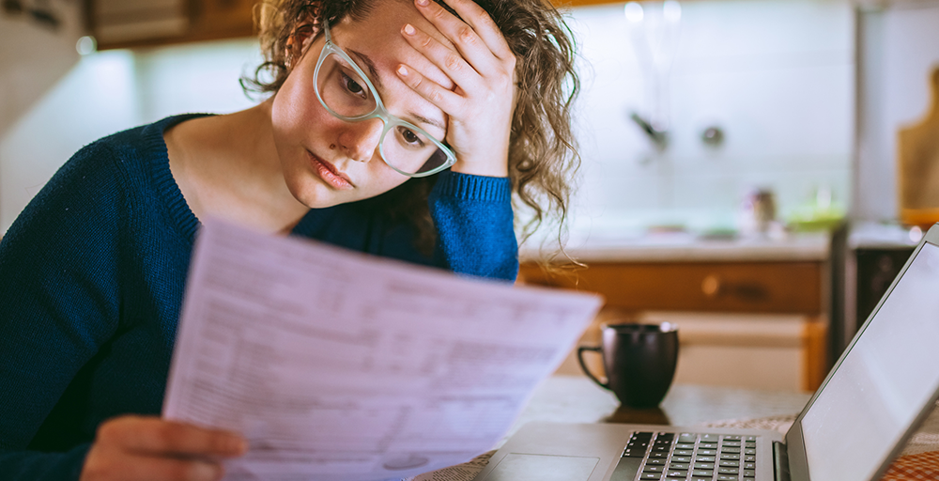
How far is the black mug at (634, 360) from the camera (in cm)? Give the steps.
Endpoints: (577, 360), (678, 360)
Real span ≈ 12.1 cm
Span in pixels = 678 - 577 = 101 px
Focal length ≈ 710 px
Distance from the camera = focal length · real span / span in pixels = 710 · 12.1 / 101 = 85.1 cm
